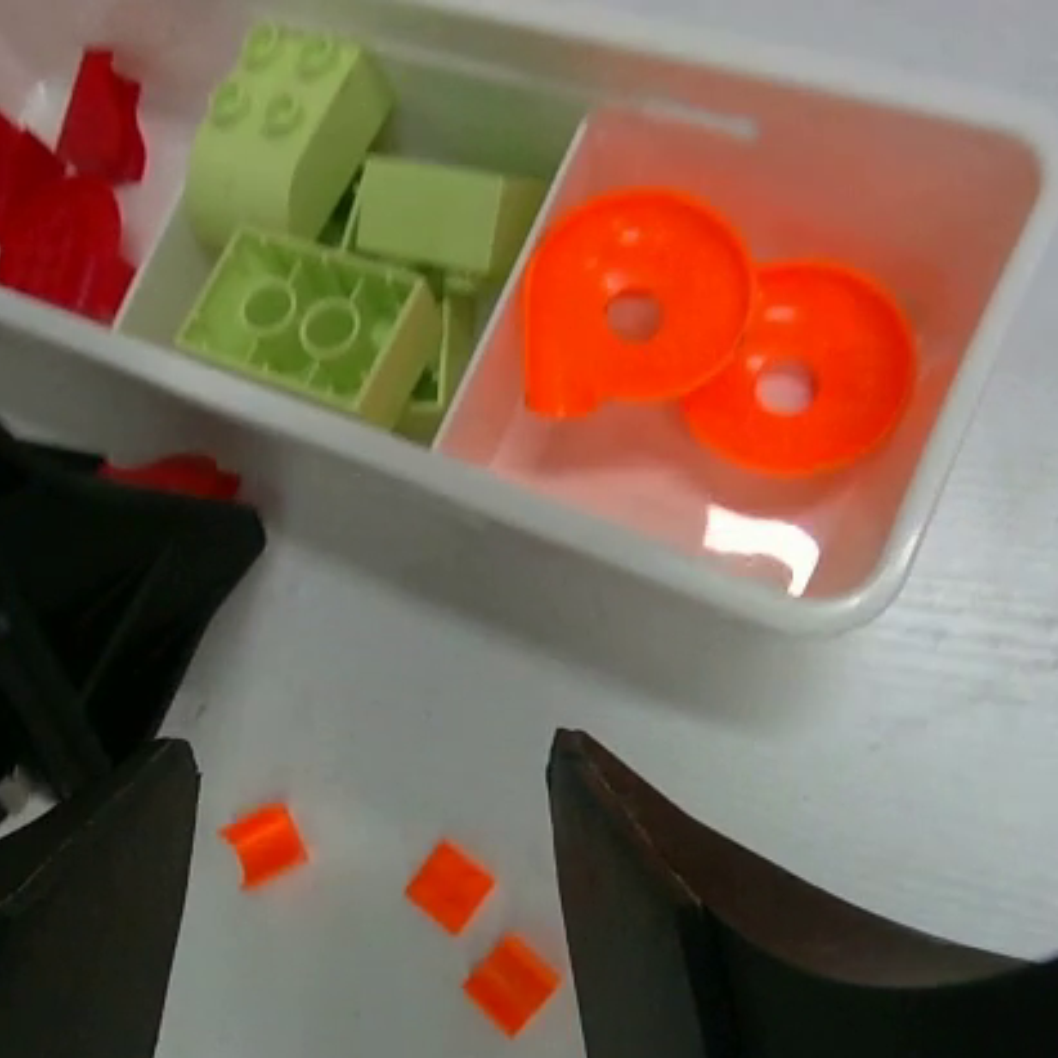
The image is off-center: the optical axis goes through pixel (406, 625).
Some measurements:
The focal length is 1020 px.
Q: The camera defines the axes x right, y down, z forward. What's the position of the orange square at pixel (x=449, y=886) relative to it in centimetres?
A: (1.0, 6.1, 23.6)
